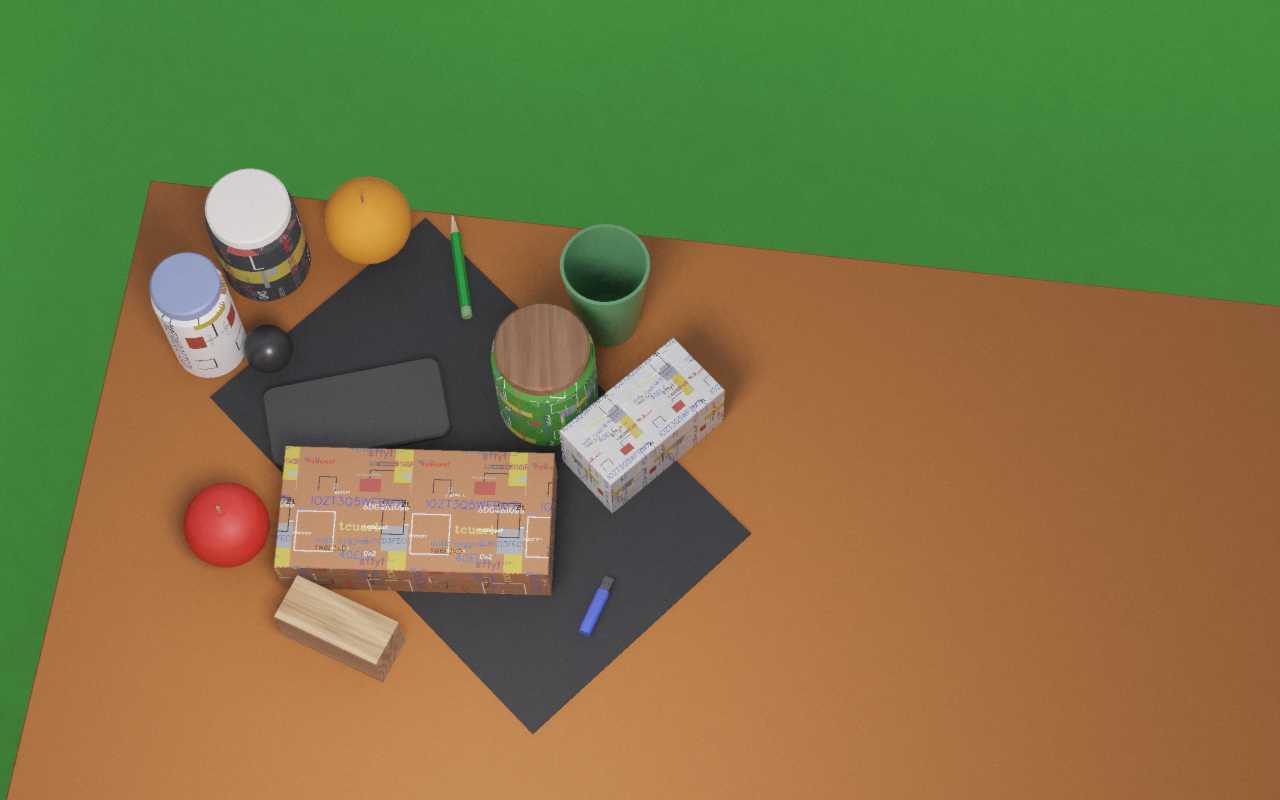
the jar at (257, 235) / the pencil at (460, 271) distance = 0.19 m
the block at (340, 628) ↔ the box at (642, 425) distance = 0.30 m
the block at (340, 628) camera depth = 1.96 m
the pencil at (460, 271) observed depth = 2.13 m
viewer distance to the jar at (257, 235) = 2.03 m
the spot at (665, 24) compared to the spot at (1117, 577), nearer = the spot at (1117, 577)
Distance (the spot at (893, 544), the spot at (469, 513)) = 0.36 m
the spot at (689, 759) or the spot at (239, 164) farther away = the spot at (239, 164)
